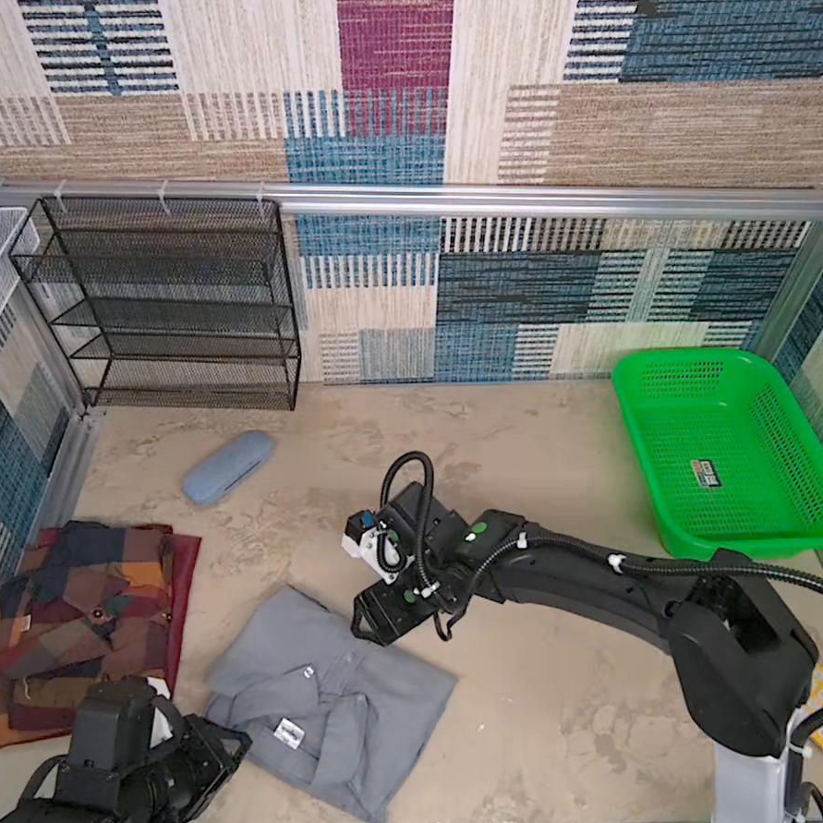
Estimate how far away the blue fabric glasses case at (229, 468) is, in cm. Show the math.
True span ≈ 17.6 cm
Edges: (188, 503), (270, 434)
Apparent span = sqrt((270 - 188)^2 + (503 - 434)^2) = 107 px
Focal length ≈ 700 px
Distance from the camera = focal length * true span / apparent span = 700 * 17.6 / 107 = 115.1 cm
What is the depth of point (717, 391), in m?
1.19
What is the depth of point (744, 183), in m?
0.99
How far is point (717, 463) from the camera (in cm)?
112.1
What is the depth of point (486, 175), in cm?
97.9
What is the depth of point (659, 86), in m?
0.88
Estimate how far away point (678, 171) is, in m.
0.98
